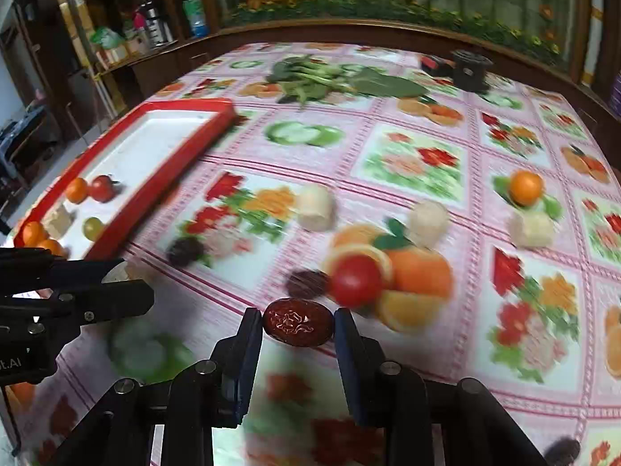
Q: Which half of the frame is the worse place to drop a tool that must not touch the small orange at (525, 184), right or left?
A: right
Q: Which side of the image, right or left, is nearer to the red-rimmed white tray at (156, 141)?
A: left
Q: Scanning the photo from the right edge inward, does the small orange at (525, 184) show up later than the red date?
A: no
